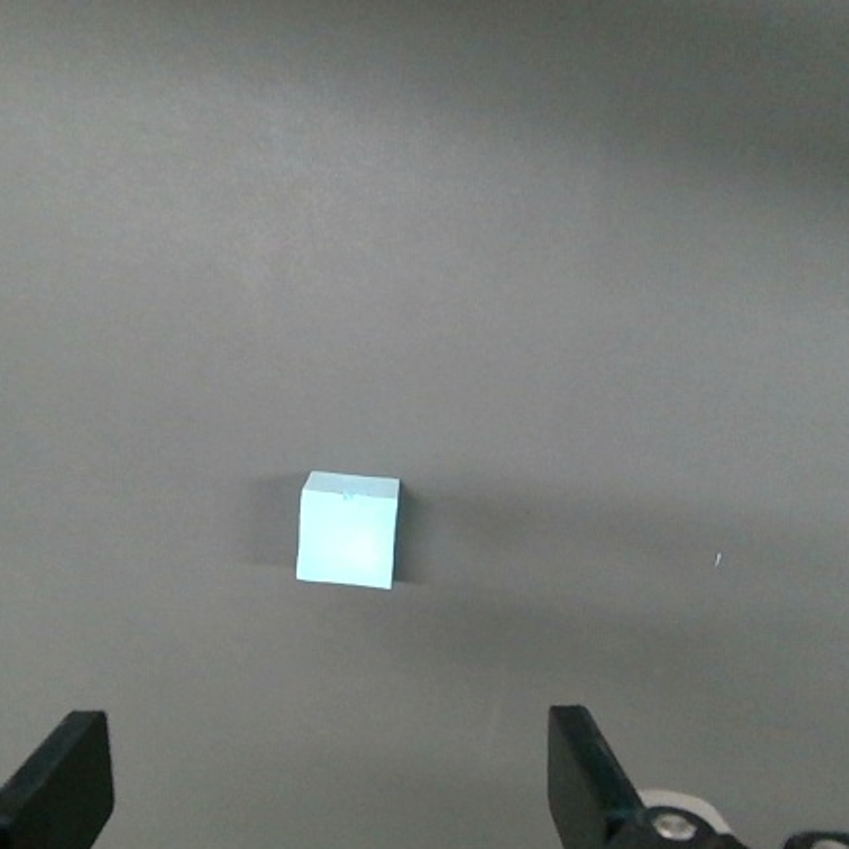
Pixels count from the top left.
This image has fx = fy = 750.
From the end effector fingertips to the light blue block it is twelve inches.
